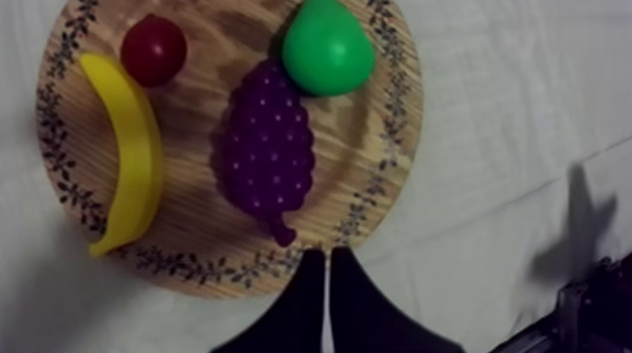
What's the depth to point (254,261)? 32.5 cm.
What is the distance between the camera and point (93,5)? 27.8 cm.
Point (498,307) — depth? 40.0 cm.
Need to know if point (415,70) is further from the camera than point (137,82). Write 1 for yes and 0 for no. 1
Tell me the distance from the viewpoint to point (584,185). 42.1 cm.
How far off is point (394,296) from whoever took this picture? 36.6 cm.
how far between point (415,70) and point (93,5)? 28.0 cm.
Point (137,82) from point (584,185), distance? 48.8 cm.
